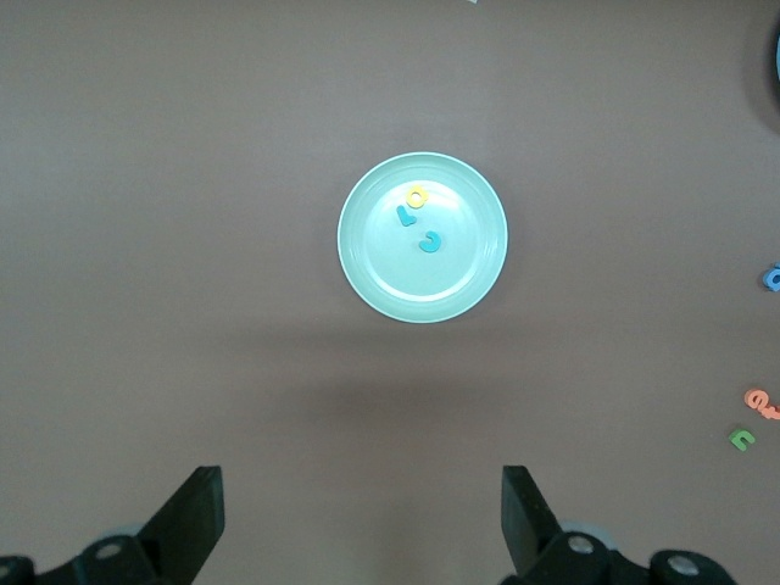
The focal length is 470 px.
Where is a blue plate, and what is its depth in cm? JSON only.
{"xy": [423, 219], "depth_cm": 56.1}
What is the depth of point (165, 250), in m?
0.575
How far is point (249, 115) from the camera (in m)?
0.551
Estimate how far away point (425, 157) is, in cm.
53.8
